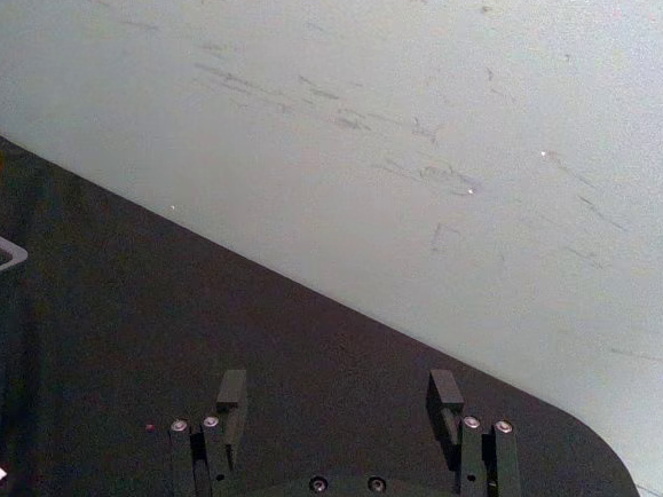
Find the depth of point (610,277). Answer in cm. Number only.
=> 38.6
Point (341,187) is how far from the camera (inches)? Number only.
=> 16.4
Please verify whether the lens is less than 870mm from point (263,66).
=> Yes.
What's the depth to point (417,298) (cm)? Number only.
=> 43.9
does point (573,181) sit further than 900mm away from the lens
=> No.
